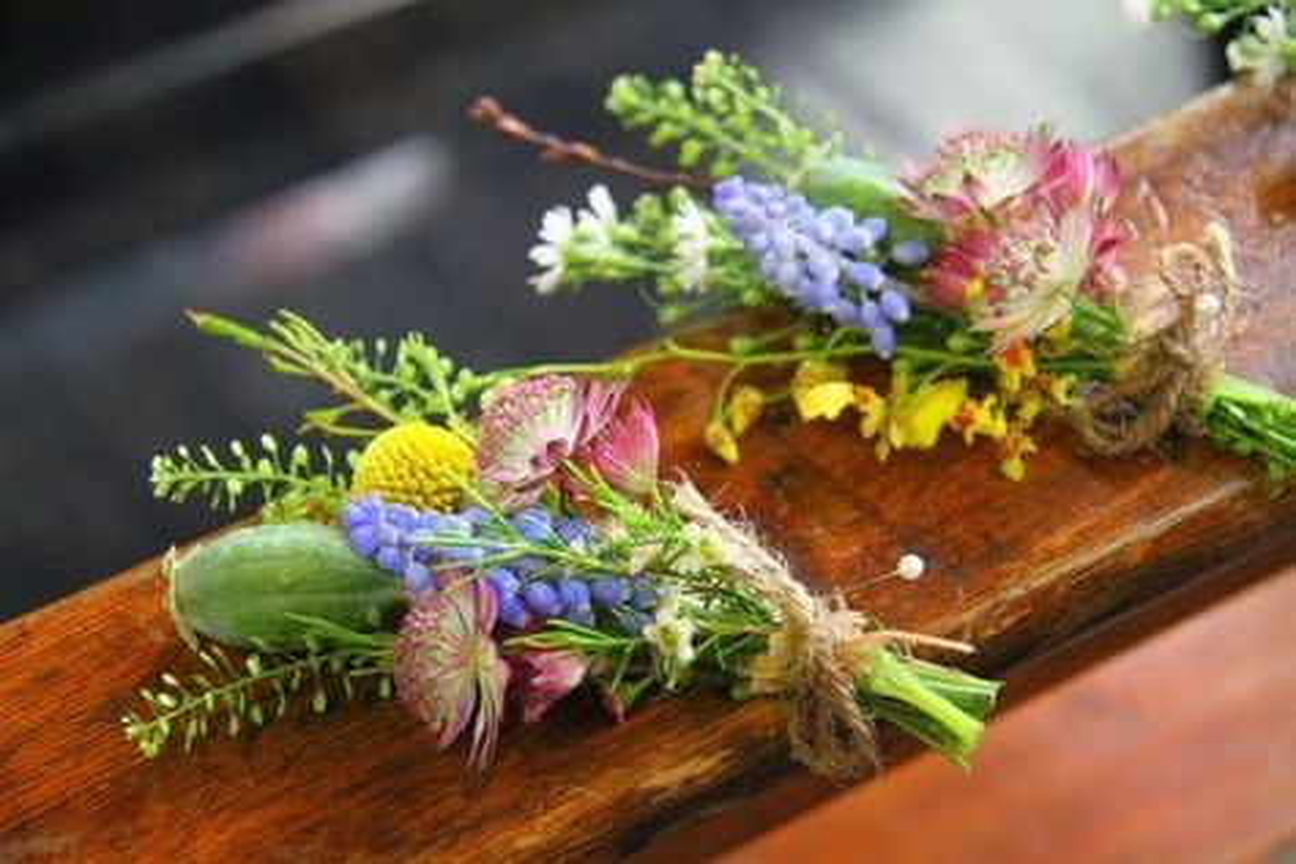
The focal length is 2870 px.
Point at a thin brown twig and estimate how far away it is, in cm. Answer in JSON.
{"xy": [572, 149], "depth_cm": 41.9}
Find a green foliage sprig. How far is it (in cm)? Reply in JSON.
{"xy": [359, 375], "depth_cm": 38.1}
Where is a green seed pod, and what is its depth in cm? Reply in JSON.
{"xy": [277, 586], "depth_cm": 35.6}
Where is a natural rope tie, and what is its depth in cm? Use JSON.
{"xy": [807, 652], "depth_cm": 34.4}
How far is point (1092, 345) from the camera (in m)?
0.387
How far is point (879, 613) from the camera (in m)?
0.366
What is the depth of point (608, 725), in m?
0.357
